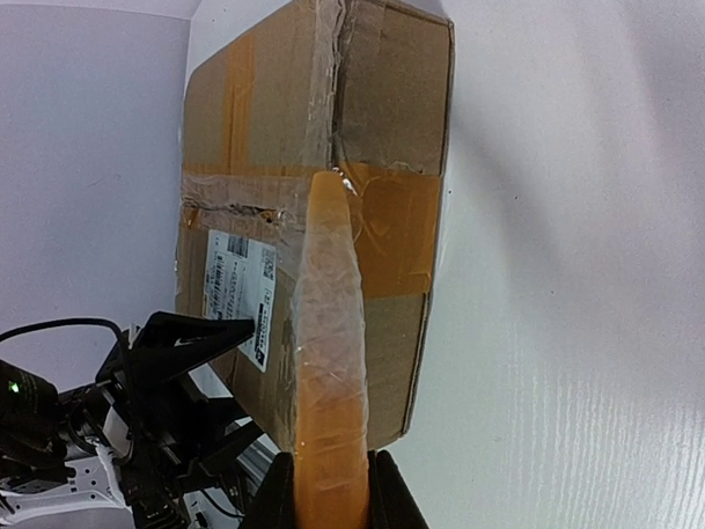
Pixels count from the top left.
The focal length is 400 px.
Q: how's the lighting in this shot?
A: a bit dim, with soft shadows
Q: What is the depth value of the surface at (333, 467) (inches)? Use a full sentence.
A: In camera coordinates, the surface at (333, 467) has a depth of 2.9 inches.
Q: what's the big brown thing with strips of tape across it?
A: it's a taped-up cardboard box.
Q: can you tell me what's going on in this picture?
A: a gripper at the bottom holds a long orange and whitish translucent item in front of a taped cardboard box on a pale surface, with another black robot gripper reaching in from the left.
